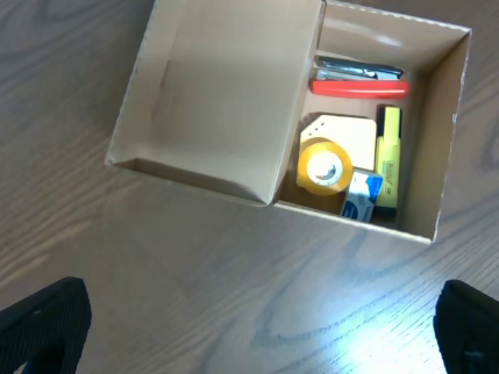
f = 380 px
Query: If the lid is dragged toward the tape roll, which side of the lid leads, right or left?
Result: right
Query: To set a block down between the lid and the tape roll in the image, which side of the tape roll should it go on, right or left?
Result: left
